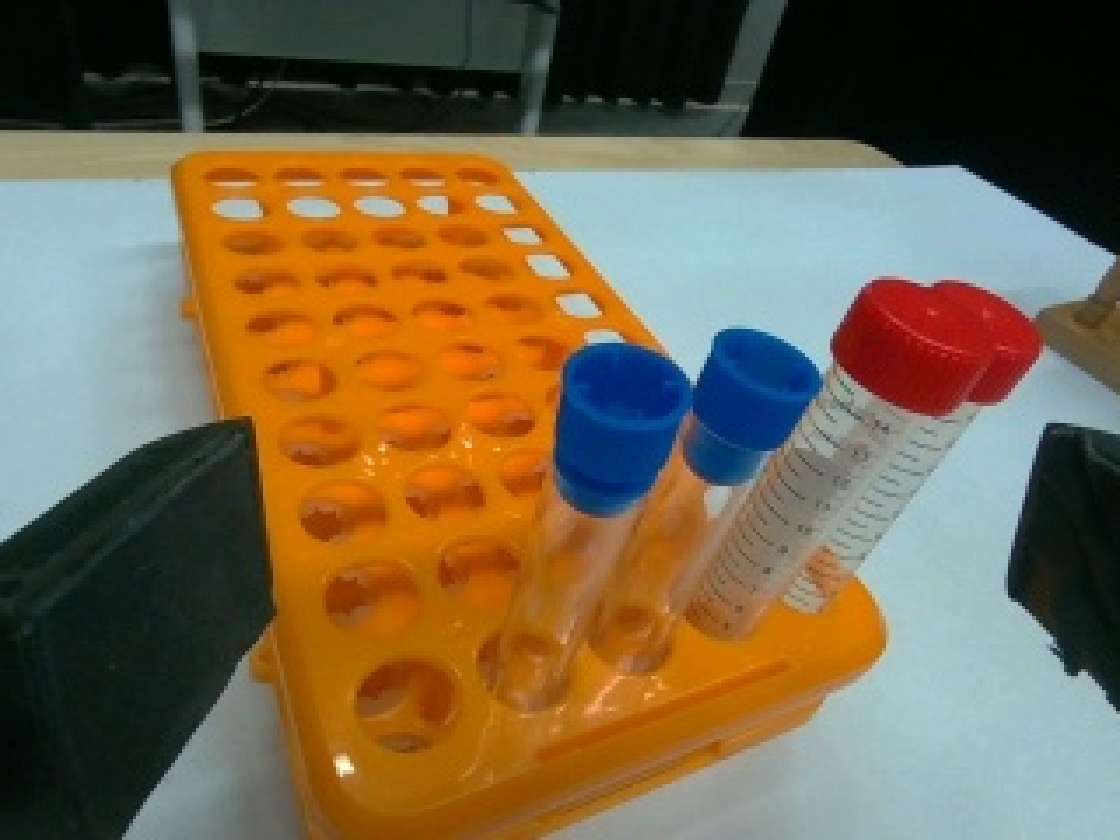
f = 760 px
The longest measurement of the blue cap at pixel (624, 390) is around 0.9 inches.
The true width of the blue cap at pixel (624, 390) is 0.6 inches.
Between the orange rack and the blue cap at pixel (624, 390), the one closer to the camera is the blue cap.
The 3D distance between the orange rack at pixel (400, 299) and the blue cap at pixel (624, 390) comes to 5.6 inches.
